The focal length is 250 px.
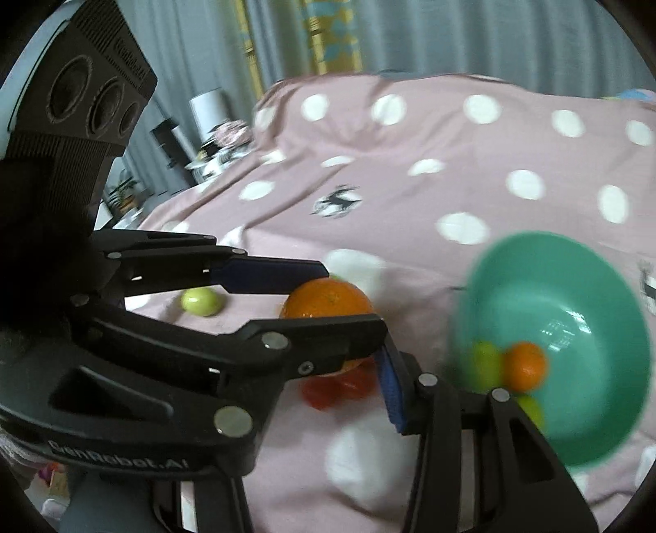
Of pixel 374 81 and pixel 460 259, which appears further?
pixel 374 81

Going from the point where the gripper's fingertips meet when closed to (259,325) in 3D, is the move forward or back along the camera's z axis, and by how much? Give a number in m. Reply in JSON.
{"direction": "back", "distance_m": 0.060}

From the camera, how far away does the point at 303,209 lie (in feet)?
1.308

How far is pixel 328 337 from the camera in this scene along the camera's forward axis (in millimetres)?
80

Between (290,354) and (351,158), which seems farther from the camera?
(351,158)

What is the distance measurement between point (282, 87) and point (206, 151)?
0.357 meters

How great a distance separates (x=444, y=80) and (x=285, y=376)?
1.942 ft

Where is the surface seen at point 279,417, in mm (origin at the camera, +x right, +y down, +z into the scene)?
(-43, 125, 182)

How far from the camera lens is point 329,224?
1.177 feet

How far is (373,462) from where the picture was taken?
0.138m

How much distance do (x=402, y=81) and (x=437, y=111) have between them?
105mm

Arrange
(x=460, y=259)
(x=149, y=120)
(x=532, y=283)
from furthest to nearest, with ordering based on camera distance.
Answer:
(x=149, y=120) → (x=460, y=259) → (x=532, y=283)

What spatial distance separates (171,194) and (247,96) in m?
1.298

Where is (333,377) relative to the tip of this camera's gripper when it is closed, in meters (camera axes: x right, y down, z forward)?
(0.002, 0.050, 0.056)

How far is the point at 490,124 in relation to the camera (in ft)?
1.188

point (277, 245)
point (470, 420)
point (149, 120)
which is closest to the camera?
point (470, 420)

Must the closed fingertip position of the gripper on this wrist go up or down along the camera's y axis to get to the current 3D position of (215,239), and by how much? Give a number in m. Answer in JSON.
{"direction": "up", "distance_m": 0.053}

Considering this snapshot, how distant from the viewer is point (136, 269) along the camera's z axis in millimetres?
85

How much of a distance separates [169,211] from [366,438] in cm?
57.1

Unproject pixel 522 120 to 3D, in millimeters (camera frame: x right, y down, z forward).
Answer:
(383, -293, 322)

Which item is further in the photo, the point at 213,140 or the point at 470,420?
the point at 213,140

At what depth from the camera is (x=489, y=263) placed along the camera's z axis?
0.596 ft

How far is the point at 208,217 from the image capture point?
0.447 meters

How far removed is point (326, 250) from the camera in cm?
28.2

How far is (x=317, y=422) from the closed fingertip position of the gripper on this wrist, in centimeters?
10.0

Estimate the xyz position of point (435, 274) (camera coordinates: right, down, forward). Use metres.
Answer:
(0.102, 0.006, 0.228)

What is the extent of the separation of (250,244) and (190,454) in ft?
1.037
